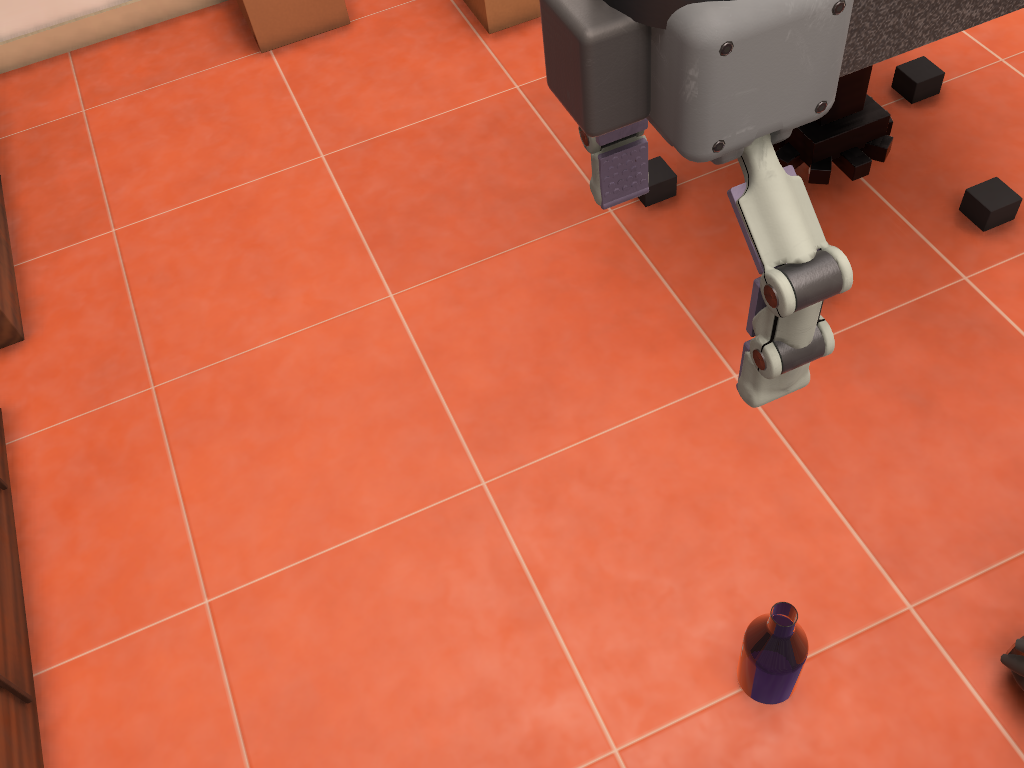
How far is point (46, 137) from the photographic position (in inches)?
76.69

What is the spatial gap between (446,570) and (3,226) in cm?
110.2

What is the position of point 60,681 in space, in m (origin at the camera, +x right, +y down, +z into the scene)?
(-0.576, 0.379, 1.239)

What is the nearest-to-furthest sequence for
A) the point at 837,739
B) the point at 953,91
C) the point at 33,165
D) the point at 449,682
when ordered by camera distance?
the point at 837,739 < the point at 449,682 < the point at 953,91 < the point at 33,165

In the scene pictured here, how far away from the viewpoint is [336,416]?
1.45 m

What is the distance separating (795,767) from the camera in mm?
1083

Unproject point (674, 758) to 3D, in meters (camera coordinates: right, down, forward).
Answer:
(0.185, 0.425, 1.103)

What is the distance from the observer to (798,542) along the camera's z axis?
4.090ft

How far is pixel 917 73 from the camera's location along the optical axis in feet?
5.62

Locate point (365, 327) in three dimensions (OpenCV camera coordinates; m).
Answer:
(-0.234, -0.090, 1.549)

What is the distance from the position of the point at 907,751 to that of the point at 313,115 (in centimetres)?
149.2

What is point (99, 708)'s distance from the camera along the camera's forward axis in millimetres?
1211

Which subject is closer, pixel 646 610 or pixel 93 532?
pixel 646 610

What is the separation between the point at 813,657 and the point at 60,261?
1398mm

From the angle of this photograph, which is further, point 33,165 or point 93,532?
point 33,165

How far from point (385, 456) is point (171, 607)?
0.35 metres

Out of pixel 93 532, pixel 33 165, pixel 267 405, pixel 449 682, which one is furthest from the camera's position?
pixel 33 165

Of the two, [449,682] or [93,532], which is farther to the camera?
[93,532]

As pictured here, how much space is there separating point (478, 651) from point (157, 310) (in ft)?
2.71

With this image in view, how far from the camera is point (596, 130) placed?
28.6 cm

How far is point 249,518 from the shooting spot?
1356mm

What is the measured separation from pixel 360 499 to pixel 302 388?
0.23 metres

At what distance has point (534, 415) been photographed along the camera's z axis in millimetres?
1410
